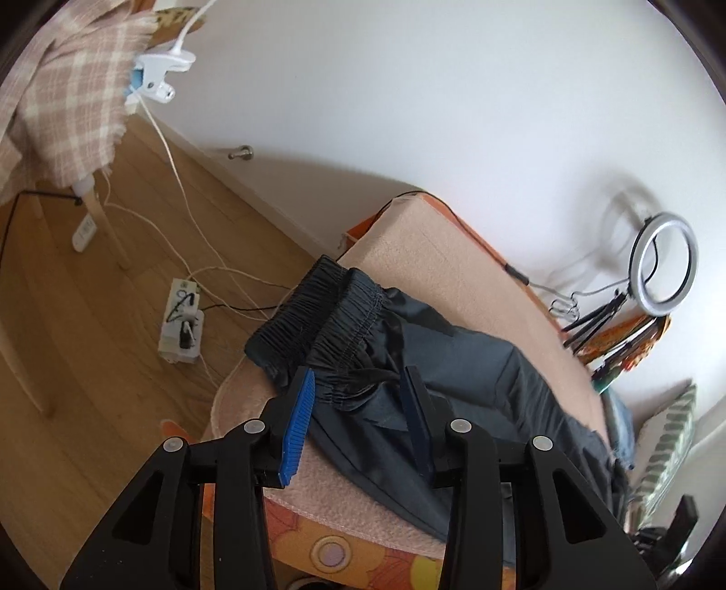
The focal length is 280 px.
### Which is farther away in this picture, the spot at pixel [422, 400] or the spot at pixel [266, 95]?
The spot at pixel [266, 95], I'd say.

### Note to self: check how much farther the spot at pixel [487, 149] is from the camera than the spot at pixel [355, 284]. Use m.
Depth difference is 0.303 meters.

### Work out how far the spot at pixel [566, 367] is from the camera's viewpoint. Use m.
I'd estimate 0.452 meters.

